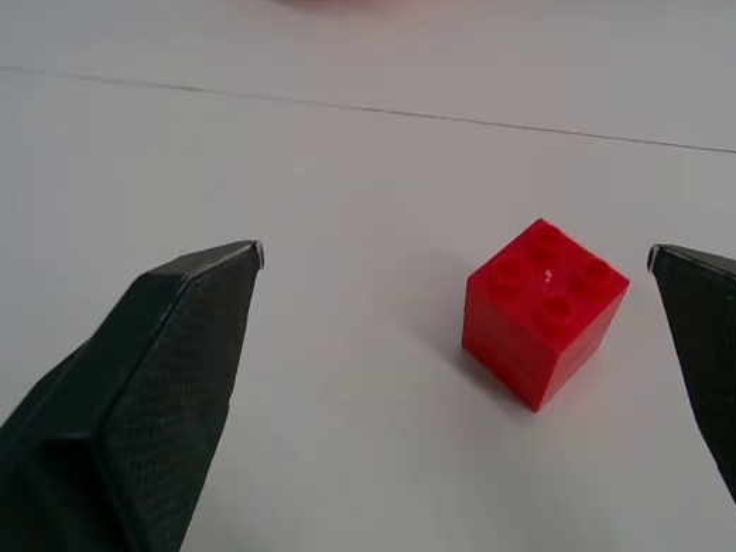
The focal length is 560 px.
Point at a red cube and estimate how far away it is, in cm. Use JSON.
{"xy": [544, 308], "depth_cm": 13.3}
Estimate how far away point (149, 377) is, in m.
0.061
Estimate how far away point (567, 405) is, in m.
0.155
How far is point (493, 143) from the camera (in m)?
0.229
